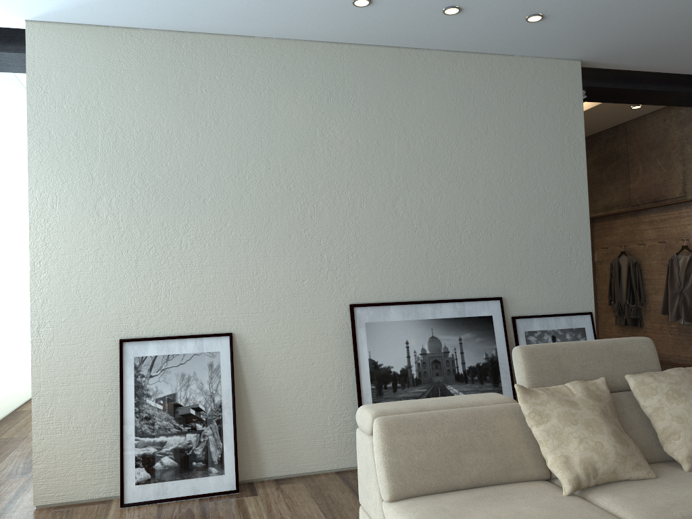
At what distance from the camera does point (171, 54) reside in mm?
3956

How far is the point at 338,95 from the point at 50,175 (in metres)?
1.96

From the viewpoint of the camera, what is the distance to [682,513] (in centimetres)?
224

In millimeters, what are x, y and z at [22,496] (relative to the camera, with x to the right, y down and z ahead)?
(-2073, 1518, 3841)

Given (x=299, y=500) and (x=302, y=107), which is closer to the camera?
(x=299, y=500)

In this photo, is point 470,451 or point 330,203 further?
point 330,203

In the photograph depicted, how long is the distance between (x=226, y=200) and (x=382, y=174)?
1125mm

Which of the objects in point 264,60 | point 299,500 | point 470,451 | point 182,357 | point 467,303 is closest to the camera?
point 470,451

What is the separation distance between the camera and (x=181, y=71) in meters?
3.97

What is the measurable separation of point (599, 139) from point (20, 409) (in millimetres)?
7463

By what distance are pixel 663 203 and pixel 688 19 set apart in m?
2.63

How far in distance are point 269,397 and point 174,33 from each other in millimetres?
2497

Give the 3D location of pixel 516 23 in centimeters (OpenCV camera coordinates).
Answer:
(116, -160, 406)

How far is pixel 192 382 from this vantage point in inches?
150

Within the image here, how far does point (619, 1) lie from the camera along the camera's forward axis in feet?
12.4

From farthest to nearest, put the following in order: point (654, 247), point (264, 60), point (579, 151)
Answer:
point (654, 247), point (579, 151), point (264, 60)

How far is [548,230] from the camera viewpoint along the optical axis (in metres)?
4.64

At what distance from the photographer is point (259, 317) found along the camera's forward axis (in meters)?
4.02

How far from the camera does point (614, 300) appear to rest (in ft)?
23.3

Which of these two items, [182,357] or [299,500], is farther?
[182,357]

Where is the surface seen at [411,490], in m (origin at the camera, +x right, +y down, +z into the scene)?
(0.27, 0.95, 2.47)

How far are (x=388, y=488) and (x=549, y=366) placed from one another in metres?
1.01

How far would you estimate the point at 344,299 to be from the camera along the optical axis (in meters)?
4.18
